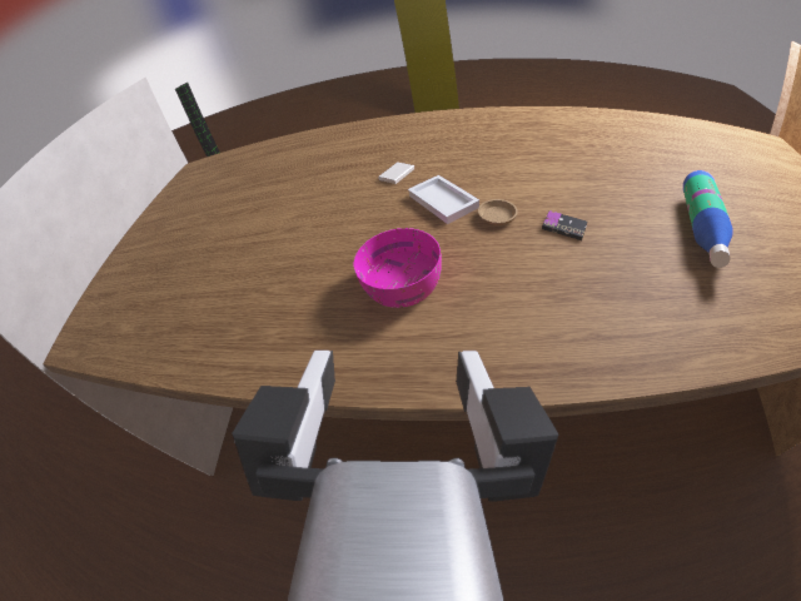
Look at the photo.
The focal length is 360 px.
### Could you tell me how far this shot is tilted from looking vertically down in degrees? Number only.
41

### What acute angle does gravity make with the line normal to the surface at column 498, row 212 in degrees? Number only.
2

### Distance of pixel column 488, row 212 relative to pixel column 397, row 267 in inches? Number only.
6.6

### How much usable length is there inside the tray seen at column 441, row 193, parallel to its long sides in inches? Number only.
3.6

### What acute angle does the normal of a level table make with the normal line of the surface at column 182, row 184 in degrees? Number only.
0

